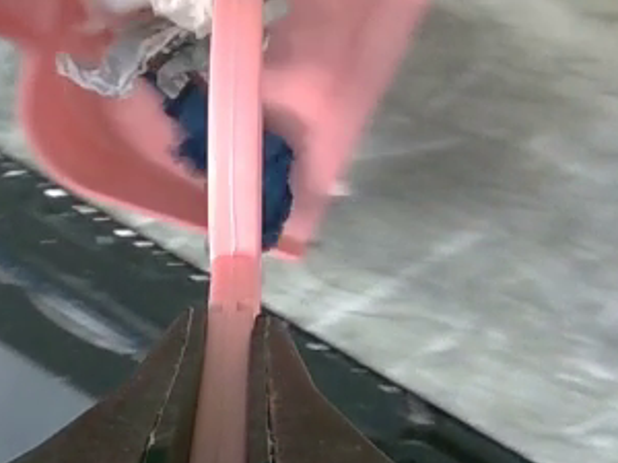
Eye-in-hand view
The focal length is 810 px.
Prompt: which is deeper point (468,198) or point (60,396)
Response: point (60,396)

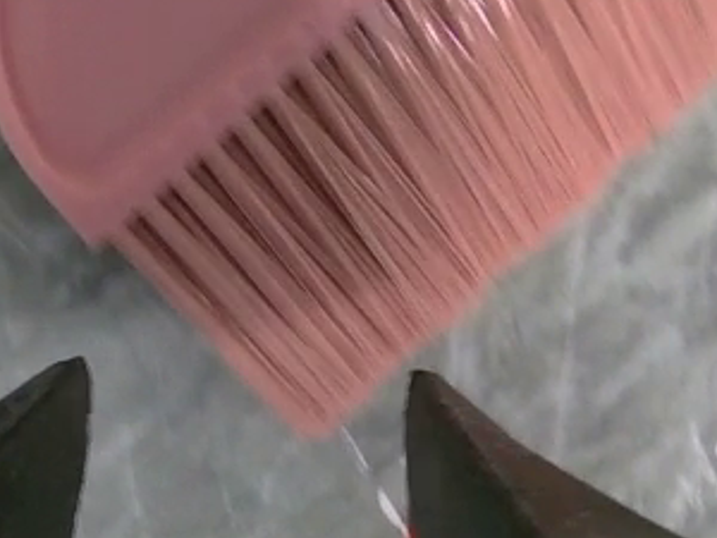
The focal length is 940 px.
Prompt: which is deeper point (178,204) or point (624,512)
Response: point (178,204)

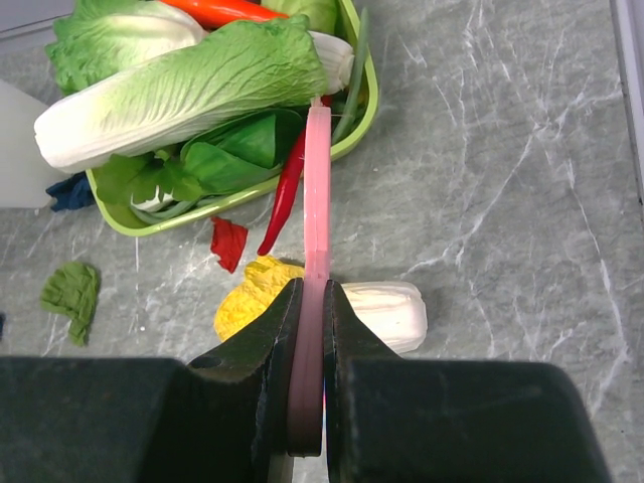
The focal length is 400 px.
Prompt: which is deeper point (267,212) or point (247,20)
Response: point (267,212)

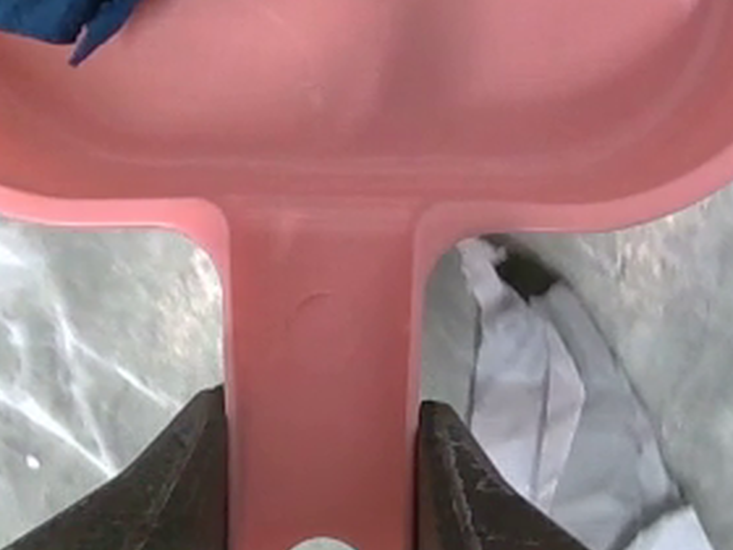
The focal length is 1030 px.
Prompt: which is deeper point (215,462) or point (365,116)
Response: point (365,116)

